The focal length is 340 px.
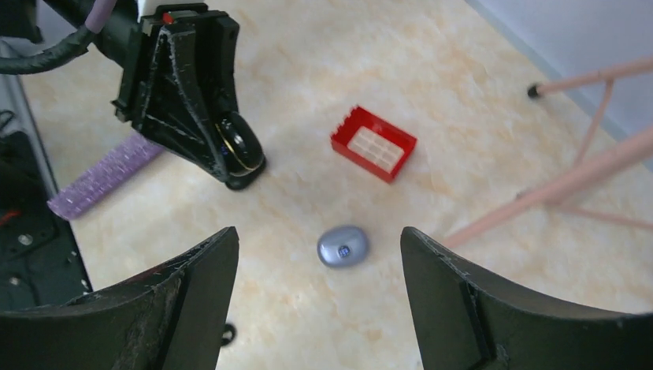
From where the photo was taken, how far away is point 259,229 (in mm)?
454

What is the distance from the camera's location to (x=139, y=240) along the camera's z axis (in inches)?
18.05

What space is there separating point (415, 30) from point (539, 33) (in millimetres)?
189

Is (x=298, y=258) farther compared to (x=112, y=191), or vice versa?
(x=112, y=191)

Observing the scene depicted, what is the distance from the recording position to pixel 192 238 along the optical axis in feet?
1.494

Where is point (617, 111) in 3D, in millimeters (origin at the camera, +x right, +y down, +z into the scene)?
(417, -105, 479)

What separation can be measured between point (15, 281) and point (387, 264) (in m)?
0.483

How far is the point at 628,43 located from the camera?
1.417 feet

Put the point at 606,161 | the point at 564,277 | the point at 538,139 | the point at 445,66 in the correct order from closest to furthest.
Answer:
the point at 606,161 → the point at 564,277 → the point at 538,139 → the point at 445,66

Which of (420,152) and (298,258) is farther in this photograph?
(420,152)

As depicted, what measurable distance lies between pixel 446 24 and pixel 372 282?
43.1 cm

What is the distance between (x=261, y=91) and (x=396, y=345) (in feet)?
1.320

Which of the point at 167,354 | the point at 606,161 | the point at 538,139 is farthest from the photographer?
the point at 538,139

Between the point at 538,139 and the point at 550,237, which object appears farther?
the point at 538,139

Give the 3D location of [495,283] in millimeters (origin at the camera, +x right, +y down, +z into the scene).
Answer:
(43, 25, 85)

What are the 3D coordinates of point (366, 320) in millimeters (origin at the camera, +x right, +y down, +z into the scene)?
(48, 162, 406)

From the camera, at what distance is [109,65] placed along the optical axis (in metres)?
0.572

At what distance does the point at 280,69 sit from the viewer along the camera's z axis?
0.545 m

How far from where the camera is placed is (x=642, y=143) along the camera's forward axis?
8.92 inches

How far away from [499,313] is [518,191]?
17.53 inches

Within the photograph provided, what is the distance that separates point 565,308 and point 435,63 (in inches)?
20.77

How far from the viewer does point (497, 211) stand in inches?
12.76

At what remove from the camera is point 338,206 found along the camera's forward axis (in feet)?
1.505
